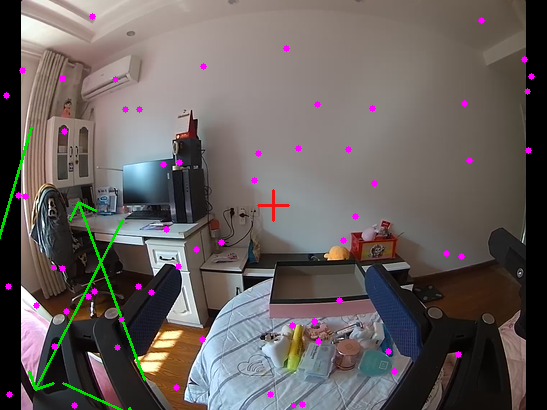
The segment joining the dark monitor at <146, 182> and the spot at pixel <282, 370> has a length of 1.7 metres.
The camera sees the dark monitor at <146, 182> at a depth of 1.6 metres.
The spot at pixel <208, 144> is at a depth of 1.7 metres.
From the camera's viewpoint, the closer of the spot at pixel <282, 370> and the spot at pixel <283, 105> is the spot at pixel <282, 370>.
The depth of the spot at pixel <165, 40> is 1.5 metres.
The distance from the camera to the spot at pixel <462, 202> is 1.6 metres.
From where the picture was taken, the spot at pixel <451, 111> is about 1.5 metres away.
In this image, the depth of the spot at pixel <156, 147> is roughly 1.7 metres.
